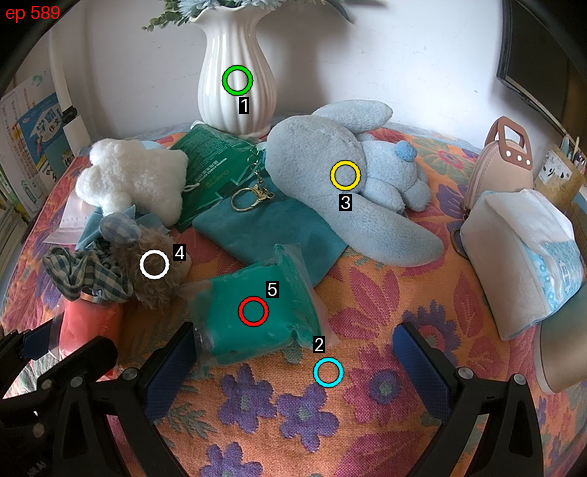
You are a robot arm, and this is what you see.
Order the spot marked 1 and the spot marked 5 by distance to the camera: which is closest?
spot marked 5
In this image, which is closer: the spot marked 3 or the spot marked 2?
spot marked 2
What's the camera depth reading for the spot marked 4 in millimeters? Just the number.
91
